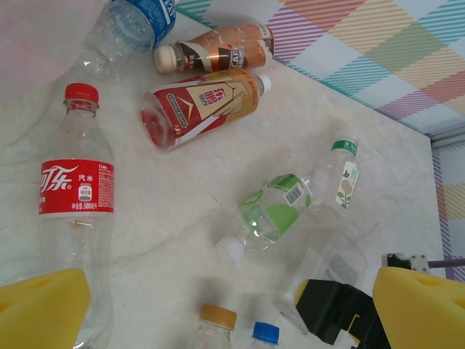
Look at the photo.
Operator: If the image were flipped vertically, which would be further left, the red-label cola bottle @ (76,203) or the green-capped bottle @ (341,171)?
Robot: the red-label cola bottle
Operator: The green-capped bottle @ (341,171) sits toward which compass direction, east or west, if this photo was taken with the camera level and looking south?
Robot: west
Operator: Once the photo is flipped top to bottom, which side of the frame holds the red-label cola bottle @ (76,203), right or left?
Robot: left
Operator: With the camera's rightward direction counted as positive, is the sideways correction the gripper needs to line up with the blue-label bottle @ (131,25) negative or positive?
Robot: negative
Operator: If the true camera distance of the red-label cola bottle @ (76,203) were mistakenly recorded as the distance of the green-capped bottle @ (341,171), would the recorded value for the green-capped bottle @ (341,171) be too low or too high?
Robot: too low
